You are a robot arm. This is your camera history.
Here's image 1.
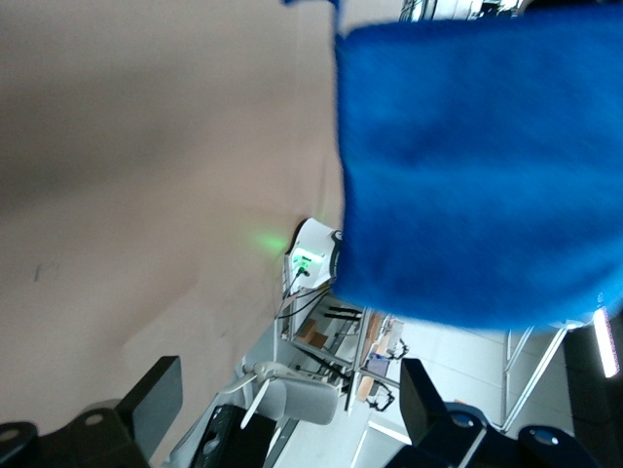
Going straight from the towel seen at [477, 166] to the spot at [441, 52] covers 6 centimeters.
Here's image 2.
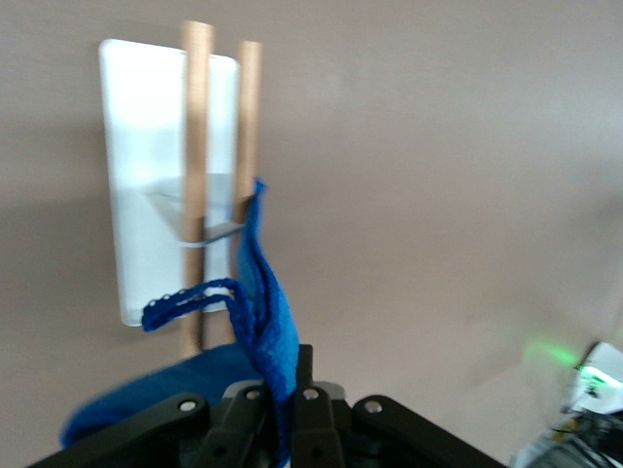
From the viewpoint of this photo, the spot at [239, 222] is 27 centimeters away.
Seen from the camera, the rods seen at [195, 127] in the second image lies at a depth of 21 centimeters.
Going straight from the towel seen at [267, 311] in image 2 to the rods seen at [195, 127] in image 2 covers 11 centimeters.
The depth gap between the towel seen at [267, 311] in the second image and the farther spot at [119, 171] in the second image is 9 centimeters.
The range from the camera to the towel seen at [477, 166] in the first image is 19 centimeters.
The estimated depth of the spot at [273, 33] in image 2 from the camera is 35 centimeters.
